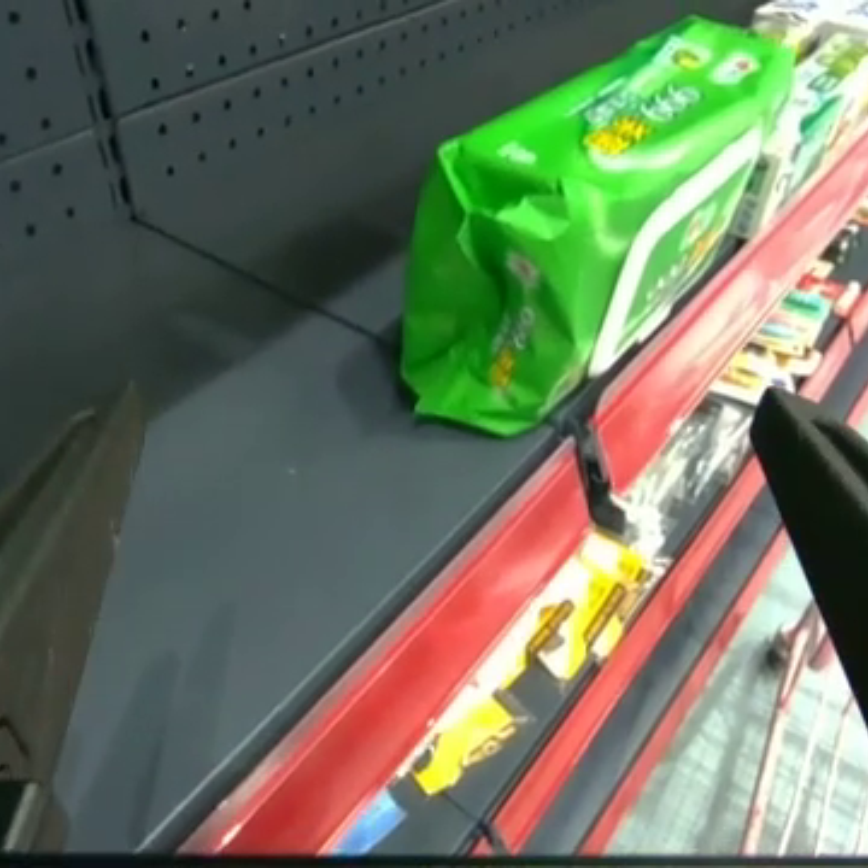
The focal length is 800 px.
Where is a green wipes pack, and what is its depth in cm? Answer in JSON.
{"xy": [603, 206], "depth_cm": 24.9}
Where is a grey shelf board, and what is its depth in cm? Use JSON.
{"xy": [276, 505], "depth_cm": 30.0}
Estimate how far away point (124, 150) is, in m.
0.457
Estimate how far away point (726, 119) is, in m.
0.300
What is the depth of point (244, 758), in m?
0.232
